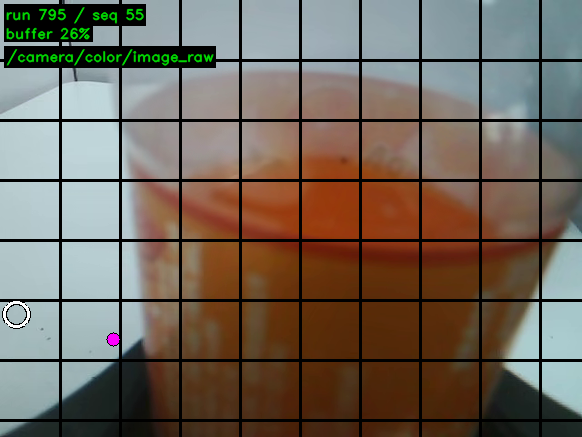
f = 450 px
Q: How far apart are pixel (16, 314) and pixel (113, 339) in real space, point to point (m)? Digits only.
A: 0.055
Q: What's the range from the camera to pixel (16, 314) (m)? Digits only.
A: 0.234
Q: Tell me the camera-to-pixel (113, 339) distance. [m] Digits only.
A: 0.224
